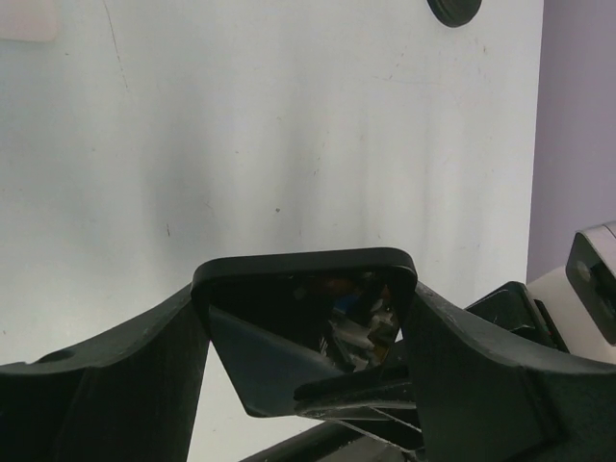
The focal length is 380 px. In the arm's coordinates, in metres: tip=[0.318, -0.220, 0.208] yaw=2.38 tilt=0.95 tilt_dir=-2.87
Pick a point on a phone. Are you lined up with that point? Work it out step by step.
Phone: at (289, 318)
Going straight down, the gripper lands at: (306, 278)
Gap right in the picture ≈ -0.007 m
Gap up in the picture ≈ -0.016 m
Picture right, in the arm's axes = (cos(yaw), sin(yaw)) = (cos(2.38), sin(2.38)) = (-0.724, 0.690)
Picture up, in the arm's axes = (-sin(yaw), cos(yaw)) = (-0.690, -0.724)
Move = gap right × picture right + gap up × picture up = -0.007 × (-0.724, 0.690) + (-0.016) × (-0.690, -0.724) = (0.016, 0.007) m
Goal = tip + move = (0.318, -0.220) + (0.016, 0.007) = (0.334, -0.213) m
Distance to move = √(0.016² + 0.007²) = 0.017 m
Lined up (within 0.02 m)? 0.017 < 0.02, so yes
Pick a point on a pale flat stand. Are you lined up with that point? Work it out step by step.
Pale flat stand: at (27, 18)
Going straight down, the gripper lands at: (306, 278)
Gap right in the picture ≈ -0.083 m
Gap up in the picture ≈ 0.148 m
Picture right, in the arm's axes = (cos(yaw), sin(yaw)) = (cos(2.38), sin(2.38)) = (-0.724, 0.690)
Picture up, in the arm's axes = (-sin(yaw), cos(yaw)) = (-0.690, -0.724)
Move = gap right × picture right + gap up × picture up = -0.083 × (-0.724, 0.690) + 0.148 × (-0.690, -0.724) = (-0.042, -0.164) m
Goal = tip + move = (0.318, -0.220) + (-0.042, -0.164) = (0.276, -0.384) m
Distance to move = √((-0.042)² + (-0.164)²) = 0.169 m
Lined up (within 0.02 m)? 0.169 ≥ 0.02, so no
